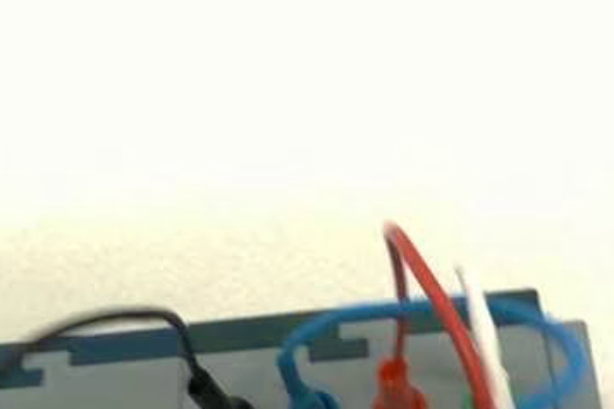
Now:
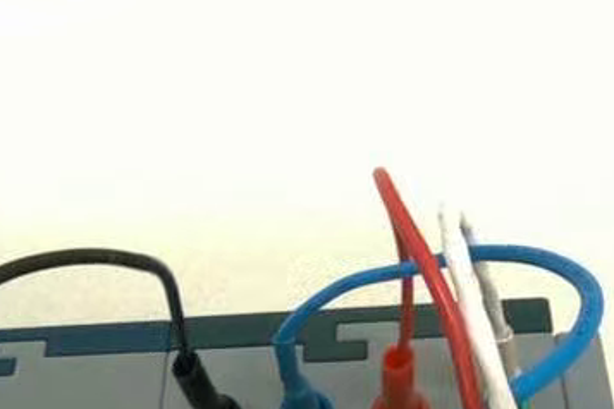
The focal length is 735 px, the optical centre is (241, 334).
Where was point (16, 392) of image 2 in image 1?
[46, 402]
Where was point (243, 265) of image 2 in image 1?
[252, 245]
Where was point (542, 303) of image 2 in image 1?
[532, 297]
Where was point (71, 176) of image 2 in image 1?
[80, 162]
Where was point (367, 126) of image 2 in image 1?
[366, 94]
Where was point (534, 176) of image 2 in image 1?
[533, 137]
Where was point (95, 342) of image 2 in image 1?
[115, 351]
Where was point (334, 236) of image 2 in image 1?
[339, 210]
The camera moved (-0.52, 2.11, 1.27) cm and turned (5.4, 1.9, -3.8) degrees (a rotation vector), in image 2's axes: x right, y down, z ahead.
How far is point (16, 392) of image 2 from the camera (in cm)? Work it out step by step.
In image 1: (46, 402)
Lens distortion: small
With the camera's turn undone = (46, 402) rotated by (-5.4, -1.9, 3.8) degrees = (11, 459)
Parallax in y = 459 − 392 = 67 px
Pixels from centre = 459 − 334 = 125 px
Depth = (focal length × move down − pixels from centre × move ahead) / parallax = (735 × 2.11 − 125 × 1.27) / 67 = (1550.85 − 158.75) / 67 = 1392.1 / 67 = 20.8 cm
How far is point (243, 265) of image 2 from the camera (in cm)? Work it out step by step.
In image 1: (252, 245)
Lens distortion: small
With the camera's turn undone = (252, 245) rotated by (-5.4, -1.9, 3.8) degrees = (231, 315)
Parallax in y = 315 − 265 = 50 px
Pixels from centre = 315 − 334 = -19 px
Depth = (focal length × move down − pixels from centre × move ahead) / parallax = (735 × 2.11 − (-19) × 1.27) / 50 = (1550.85 − (-24.13)) / 50 = 1574.98 / 50 = 31.5 cm
